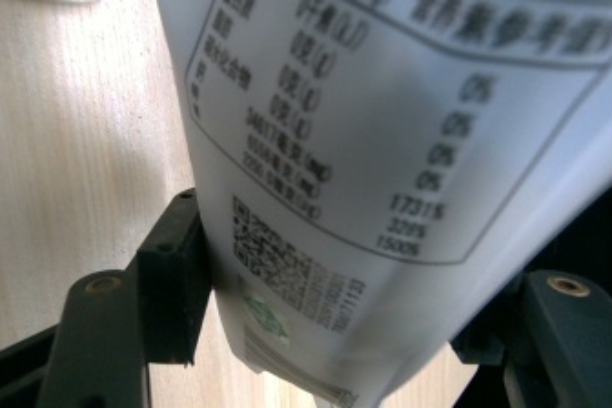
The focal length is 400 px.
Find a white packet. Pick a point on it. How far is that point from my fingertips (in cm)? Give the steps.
Where the fingertips would meet: pixel (307, 212), depth ≈ 11.2 cm
White packet: pixel (423, 106), depth ≈ 4.1 cm
Forward = object depth - fingertip depth = 4.1 - 11.2 = -7.1 cm
Right of the fingertips ≈ 0.7 cm
Down from the fingertips ≈ -1.5 cm
Straight-line distance = √(forward² + right² + down²) = √((-7.1)² + 0.7² + (-1.5)²) = 7.3 cm
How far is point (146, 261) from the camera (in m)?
0.071
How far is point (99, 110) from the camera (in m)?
0.150
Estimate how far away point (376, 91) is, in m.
0.042
